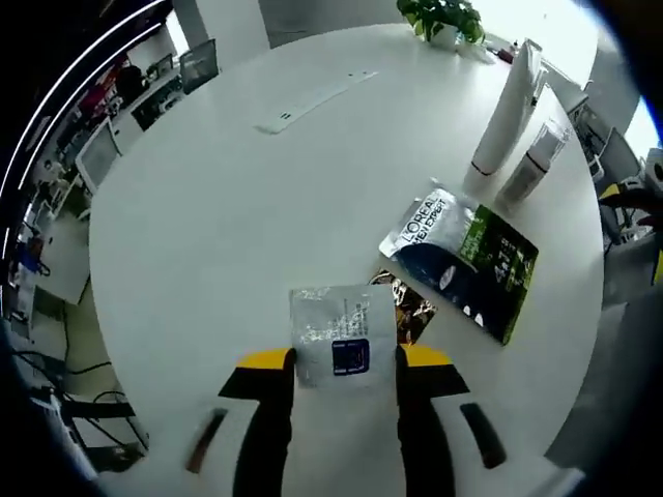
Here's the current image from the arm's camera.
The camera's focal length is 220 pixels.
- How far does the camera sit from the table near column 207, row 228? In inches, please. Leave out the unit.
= 8.8
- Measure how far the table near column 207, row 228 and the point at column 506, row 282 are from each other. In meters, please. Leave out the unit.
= 0.325
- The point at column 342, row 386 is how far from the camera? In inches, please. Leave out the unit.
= 4.4
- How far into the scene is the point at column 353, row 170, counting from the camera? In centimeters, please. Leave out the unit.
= 23.4
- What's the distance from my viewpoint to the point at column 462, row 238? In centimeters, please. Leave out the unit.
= 18.5
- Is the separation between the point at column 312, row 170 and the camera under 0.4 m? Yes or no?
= Yes.
